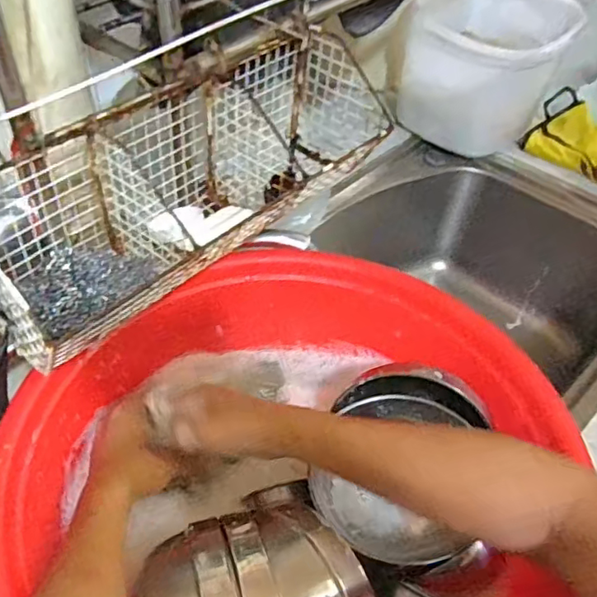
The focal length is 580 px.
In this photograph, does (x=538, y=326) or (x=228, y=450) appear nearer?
(x=228, y=450)

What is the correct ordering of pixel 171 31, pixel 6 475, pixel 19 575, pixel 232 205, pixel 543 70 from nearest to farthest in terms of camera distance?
pixel 19 575 → pixel 6 475 → pixel 171 31 → pixel 232 205 → pixel 543 70

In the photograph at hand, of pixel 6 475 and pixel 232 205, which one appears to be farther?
pixel 232 205

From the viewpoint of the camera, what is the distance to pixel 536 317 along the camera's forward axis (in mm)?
1044

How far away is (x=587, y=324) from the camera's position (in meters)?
0.981

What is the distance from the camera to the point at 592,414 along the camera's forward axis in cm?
65.3

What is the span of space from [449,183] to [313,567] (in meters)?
0.788

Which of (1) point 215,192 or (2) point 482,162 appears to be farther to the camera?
(2) point 482,162

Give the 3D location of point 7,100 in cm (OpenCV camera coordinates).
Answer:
(-19.1, -12.9, 37.6)

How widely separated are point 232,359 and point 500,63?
2.088ft

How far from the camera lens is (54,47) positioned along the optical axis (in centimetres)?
48.0

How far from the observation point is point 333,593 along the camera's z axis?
363mm

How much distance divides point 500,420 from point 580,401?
0.733 ft

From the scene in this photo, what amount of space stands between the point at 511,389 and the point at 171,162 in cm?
35.2

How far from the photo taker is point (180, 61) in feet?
1.527

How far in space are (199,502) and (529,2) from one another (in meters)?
0.920

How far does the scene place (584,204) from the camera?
0.958 metres

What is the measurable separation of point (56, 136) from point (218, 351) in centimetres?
28.2

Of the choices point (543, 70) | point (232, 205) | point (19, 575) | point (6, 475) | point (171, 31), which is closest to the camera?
point (19, 575)

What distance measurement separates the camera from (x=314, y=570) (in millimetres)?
371

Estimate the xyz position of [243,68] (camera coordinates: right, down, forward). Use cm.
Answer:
(-5.0, -19.9, 52.8)

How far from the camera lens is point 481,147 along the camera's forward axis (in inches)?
39.13

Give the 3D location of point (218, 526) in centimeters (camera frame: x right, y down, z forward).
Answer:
(-5.8, 16.4, 39.6)
